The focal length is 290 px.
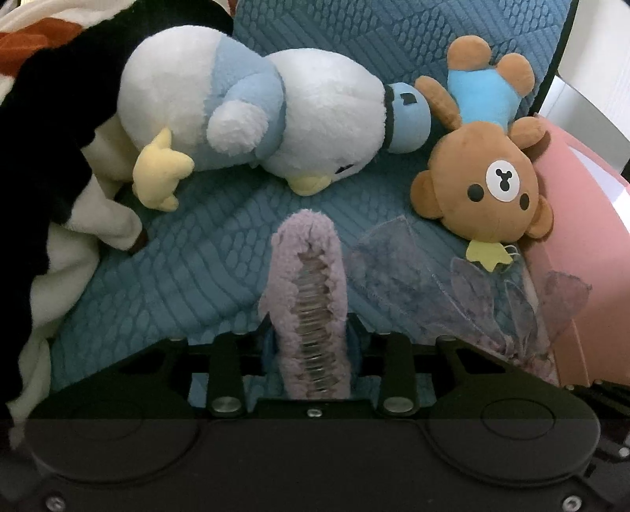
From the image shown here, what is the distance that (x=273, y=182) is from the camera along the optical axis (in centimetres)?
25.3

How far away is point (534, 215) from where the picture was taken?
0.225 metres

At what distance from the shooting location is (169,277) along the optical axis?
18.5 cm

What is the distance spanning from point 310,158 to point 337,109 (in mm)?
43

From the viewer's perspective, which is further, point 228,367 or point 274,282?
point 274,282

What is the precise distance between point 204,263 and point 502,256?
245mm

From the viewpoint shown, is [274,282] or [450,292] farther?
[450,292]

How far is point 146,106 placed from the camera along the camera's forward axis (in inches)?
5.70

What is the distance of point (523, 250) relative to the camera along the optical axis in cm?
26.2

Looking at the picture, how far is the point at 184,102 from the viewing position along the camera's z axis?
0.148 m

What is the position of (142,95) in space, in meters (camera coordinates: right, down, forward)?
(-0.107, -0.095, 0.141)

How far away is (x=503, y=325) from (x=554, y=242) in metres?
0.110

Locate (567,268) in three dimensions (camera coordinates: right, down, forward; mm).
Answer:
(234, 18, 200)

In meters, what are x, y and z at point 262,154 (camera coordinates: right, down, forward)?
(-0.040, -0.070, 0.208)

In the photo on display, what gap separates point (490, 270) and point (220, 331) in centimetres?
21.9

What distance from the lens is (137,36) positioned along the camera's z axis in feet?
0.504

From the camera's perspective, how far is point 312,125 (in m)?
0.194

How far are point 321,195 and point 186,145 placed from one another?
129 millimetres

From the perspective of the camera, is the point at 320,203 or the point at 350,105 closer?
the point at 350,105

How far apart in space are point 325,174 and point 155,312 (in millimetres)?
165

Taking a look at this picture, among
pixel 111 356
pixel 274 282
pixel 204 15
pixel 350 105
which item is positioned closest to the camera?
pixel 274 282

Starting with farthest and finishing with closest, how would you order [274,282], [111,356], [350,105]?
[350,105] > [111,356] > [274,282]

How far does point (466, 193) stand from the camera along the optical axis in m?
0.220
